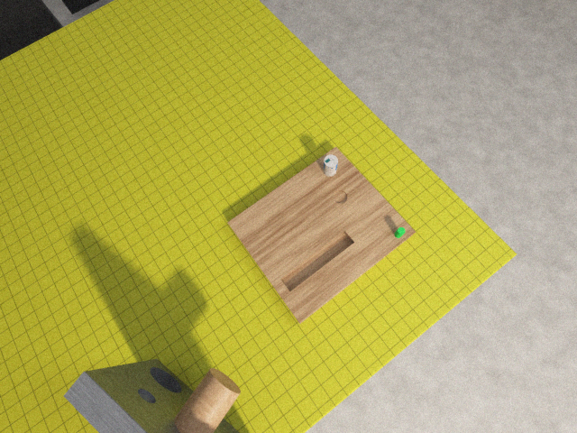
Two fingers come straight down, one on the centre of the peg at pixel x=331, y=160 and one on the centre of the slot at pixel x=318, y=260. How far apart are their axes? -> Approximately 12.6 centimetres.
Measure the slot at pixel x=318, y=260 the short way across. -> Approximately 2.0 centimetres.
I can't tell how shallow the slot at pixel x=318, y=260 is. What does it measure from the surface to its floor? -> Approximately 1.0 centimetres.
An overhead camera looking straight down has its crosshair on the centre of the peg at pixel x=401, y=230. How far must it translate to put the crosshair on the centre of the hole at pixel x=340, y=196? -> Approximately 8.8 centimetres.
